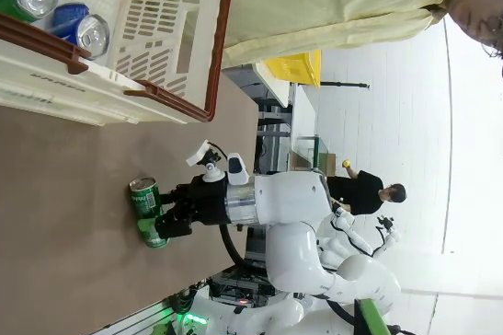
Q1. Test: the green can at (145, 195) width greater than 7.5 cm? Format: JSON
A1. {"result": false}

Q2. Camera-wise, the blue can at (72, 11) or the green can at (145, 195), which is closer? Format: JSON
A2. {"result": "blue can"}

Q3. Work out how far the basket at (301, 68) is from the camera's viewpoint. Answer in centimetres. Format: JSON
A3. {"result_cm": 127.1}

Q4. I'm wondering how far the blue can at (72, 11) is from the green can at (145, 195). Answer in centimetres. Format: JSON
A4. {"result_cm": 34.0}

